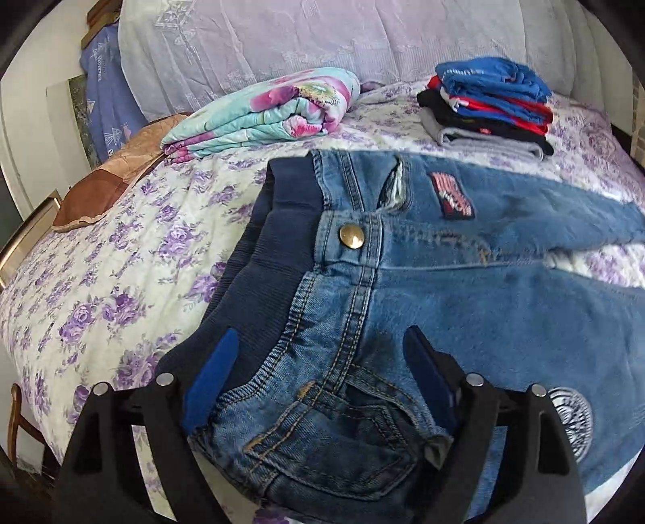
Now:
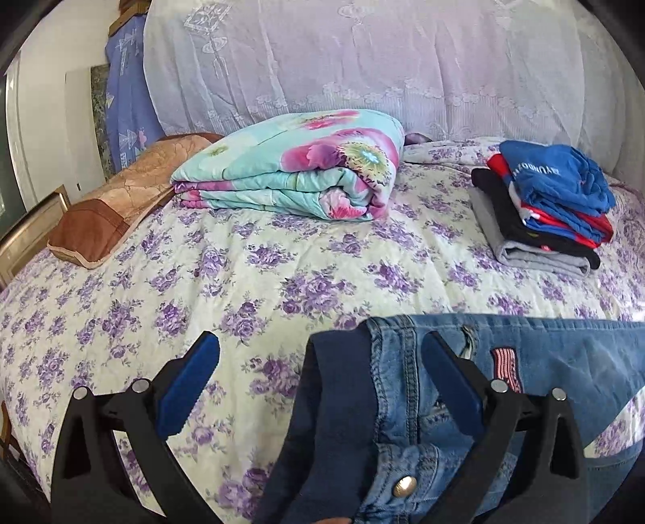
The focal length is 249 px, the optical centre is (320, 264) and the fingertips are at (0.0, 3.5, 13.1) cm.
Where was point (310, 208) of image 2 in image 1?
[277, 133]
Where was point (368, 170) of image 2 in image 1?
[317, 95]
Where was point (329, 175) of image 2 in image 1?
[288, 105]
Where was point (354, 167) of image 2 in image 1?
[305, 94]
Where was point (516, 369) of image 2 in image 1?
[459, 189]
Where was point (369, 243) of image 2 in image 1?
[323, 141]
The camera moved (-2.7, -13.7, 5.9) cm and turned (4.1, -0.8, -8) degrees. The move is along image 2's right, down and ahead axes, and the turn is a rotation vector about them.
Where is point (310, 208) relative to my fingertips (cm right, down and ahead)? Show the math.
In image 1: (277, 133)
Lens distortion: too large to triangulate
Estimated depth ≈ 36.2 cm
Right of the camera ≈ -1.4 cm
Down from the camera ≈ -8.4 cm
Offset = (right, down, depth) - fingertips = (-1.4, -8.4, 36.2) - (0.0, 3.5, 13.1) = (-1.4, -11.9, 23.1) cm
If I closed now, would that point be between the fingertips? no
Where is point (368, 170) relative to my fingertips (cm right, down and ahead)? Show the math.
In image 1: (317, 95)
Lens distortion: too large to triangulate
Estimated depth ≈ 32.0 cm
Right of the camera ≈ 6.7 cm
Down from the camera ≈ -13.0 cm
Offset = (right, down, depth) - fingertips = (6.7, -13.0, 32.0) - (0.0, 3.5, 13.1) = (6.7, -16.5, 18.9) cm
If I closed now, would that point be between the fingertips? no
